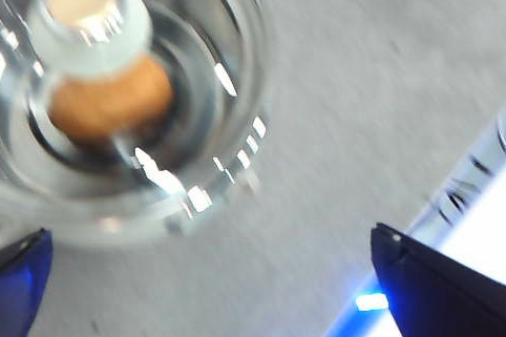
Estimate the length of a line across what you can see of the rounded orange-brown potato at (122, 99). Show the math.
Physical size ≈ 9.9 cm
Endpoints: (52, 120), (170, 85)
Apparent size = √((170 − 52)² + (120 − 85)²) = 123 px
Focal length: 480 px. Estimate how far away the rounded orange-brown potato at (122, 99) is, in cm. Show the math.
Distance from the camera = focal length × physical size ÷ apparent size = 480 × 9.9 ÷ 123 = 38.6 cm
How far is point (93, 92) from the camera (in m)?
0.343
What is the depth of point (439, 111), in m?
0.477
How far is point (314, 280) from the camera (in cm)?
42.5
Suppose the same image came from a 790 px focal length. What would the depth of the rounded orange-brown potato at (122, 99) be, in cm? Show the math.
Distance from the camera = focal length × physical size ÷ apparent size = 790 × 9.9 ÷ 123 = 63.6 cm
